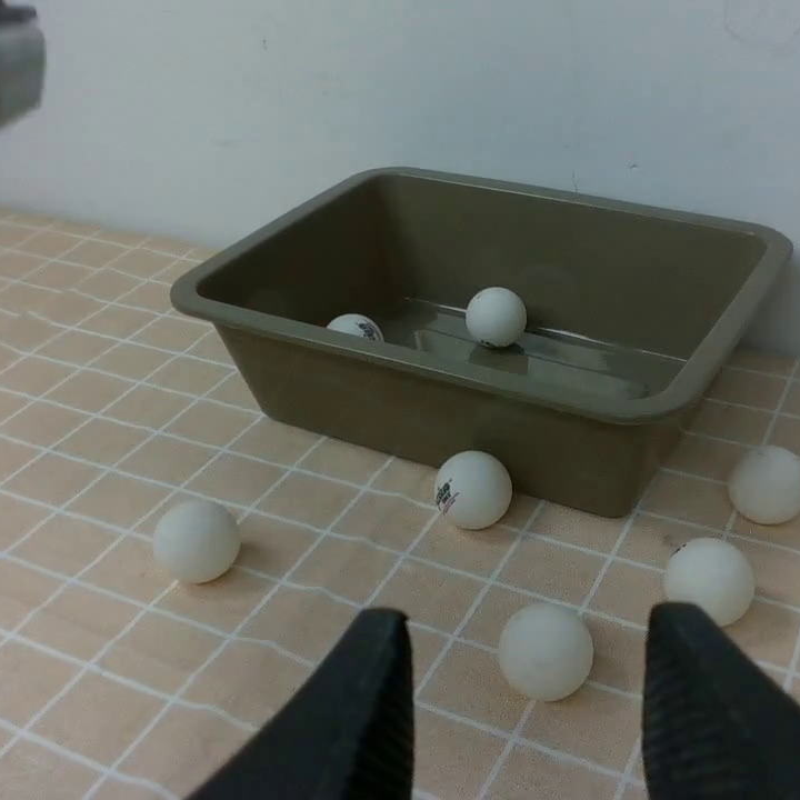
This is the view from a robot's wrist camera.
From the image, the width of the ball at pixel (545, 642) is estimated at 39 mm.
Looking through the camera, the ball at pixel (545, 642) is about 414 mm away.
